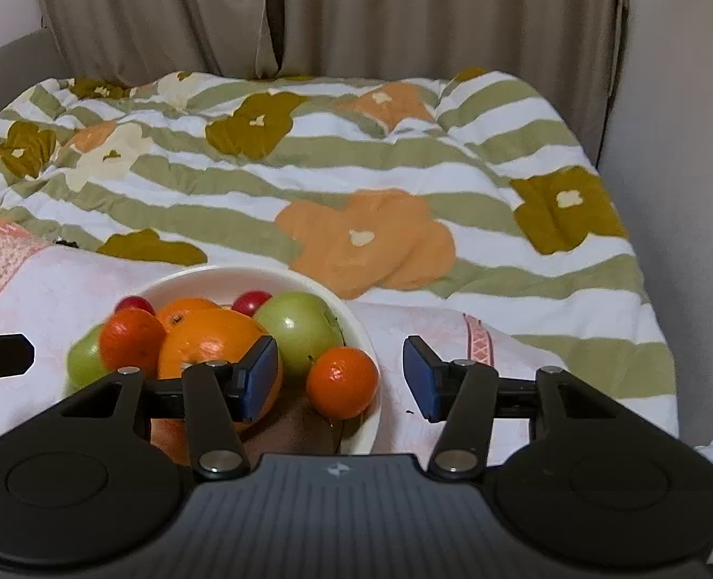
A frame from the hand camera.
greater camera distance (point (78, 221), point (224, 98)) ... Point (224, 98).
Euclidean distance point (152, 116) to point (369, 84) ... 0.654 metres.
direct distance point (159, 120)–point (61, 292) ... 0.838 metres.
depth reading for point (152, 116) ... 0.960 metres.
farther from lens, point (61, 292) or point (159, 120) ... Point (159, 120).
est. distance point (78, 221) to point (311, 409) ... 0.784 metres.
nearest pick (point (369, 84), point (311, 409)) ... Point (311, 409).
